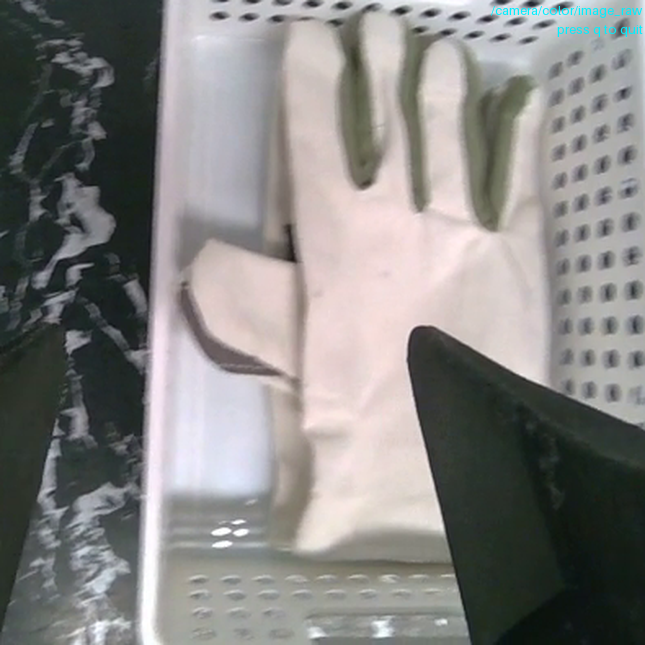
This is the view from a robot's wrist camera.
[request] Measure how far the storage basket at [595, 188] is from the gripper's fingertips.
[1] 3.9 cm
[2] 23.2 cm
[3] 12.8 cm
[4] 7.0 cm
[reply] 2
